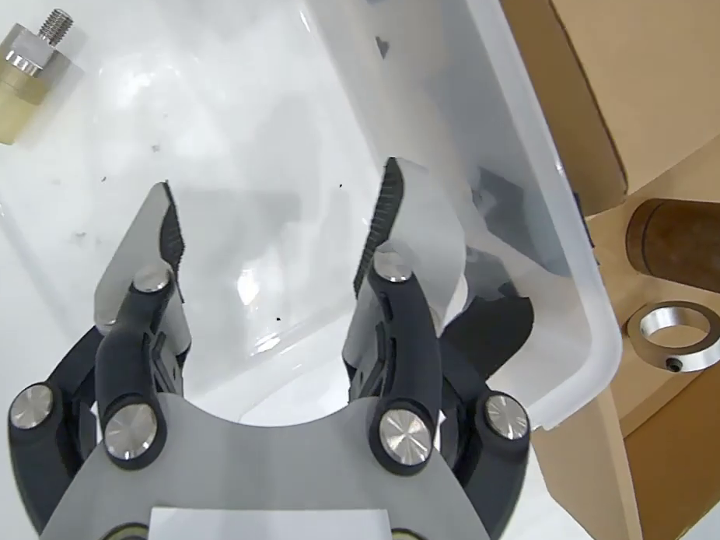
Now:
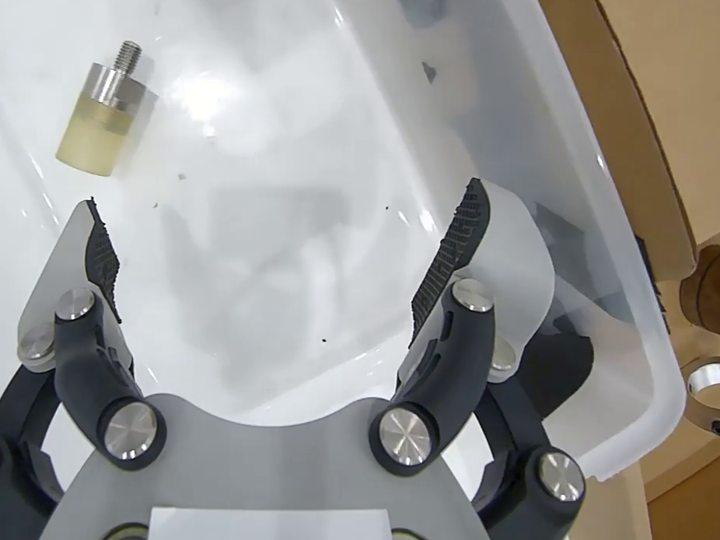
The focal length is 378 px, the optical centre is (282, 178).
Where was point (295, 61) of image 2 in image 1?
[252, 37]
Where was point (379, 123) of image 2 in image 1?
[334, 101]
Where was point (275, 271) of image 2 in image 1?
[230, 249]
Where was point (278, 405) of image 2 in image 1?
[233, 387]
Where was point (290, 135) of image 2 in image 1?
[246, 110]
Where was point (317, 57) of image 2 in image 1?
[275, 33]
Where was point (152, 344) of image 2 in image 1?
hidden
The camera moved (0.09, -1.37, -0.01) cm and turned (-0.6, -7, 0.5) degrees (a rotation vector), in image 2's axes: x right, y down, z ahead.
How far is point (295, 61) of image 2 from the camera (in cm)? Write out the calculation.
Same point in image 1: (252, 37)
Lens distortion: small
Without the rotation = (252, 37) rotated by (0.6, 7, -0.5) degrees = (297, 33)
Parallax in y = 33 - 61 = -28 px
Pixels from centre = 33 - 178 = -145 px
Depth = (focal length · move down - pixels from centre · move ahead) / parallax = (378 · (-1.37) - (-145) · (-0.01)) / (-28) = (-517.86 - 1.45) / (-28) = -519.31 / (-28) = 18.5 cm
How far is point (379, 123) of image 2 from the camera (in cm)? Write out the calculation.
Same point in image 1: (334, 101)
Lens distortion: small
Without the rotation = (334, 101) rotated by (0.6, 7, -0.5) degrees = (382, 94)
Parallax in y = 94 - 123 = -29 px
Pixels from centre = 94 - 178 = -84 px
Depth = (focal length · move down - pixels from centre · move ahead) / parallax = (378 · (-1.37) - (-84) · (-0.01)) / (-29) = (-517.86 - 0.84) / (-29) = -518.7 / (-29) = 17.9 cm
